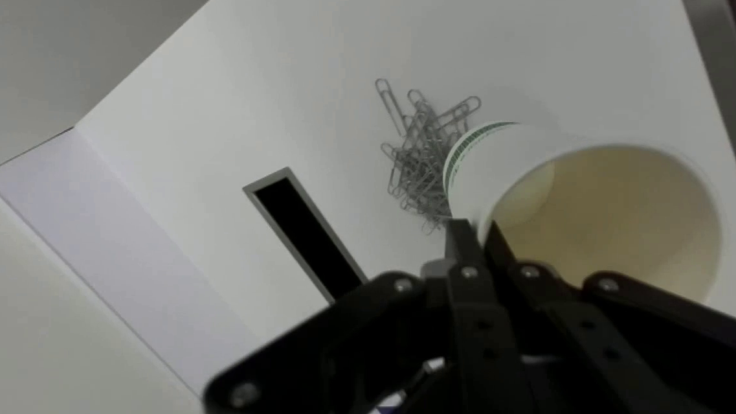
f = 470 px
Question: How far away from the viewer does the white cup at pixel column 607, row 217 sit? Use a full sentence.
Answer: Seen from the camera, the white cup at pixel column 607, row 217 lies at a depth of 0.202 m.

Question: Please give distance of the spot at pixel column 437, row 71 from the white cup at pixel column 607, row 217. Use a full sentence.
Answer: distance from the spot at pixel column 437, row 71 to the white cup at pixel column 607, row 217 is roughly 0.163 m

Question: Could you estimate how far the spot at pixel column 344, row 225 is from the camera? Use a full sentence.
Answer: The distance between the camera and the spot at pixel column 344, row 225 comes out to 0.449 m.

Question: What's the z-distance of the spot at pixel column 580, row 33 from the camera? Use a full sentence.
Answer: From the lens, the spot at pixel column 580, row 33 is about 0.273 m away.

